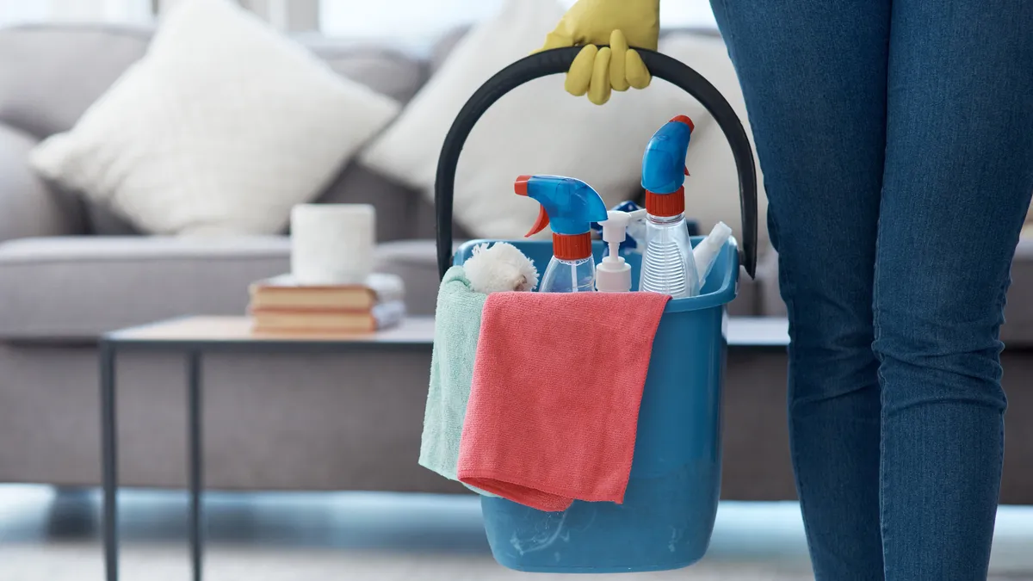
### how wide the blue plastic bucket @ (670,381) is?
about 0.28 m

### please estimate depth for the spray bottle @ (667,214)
about 1.46 m

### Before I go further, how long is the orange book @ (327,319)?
about 0.20 m

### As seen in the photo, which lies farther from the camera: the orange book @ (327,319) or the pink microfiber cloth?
the orange book

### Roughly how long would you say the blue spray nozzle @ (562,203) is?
about 0.09 m

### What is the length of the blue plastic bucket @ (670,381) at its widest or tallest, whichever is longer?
about 0.49 m

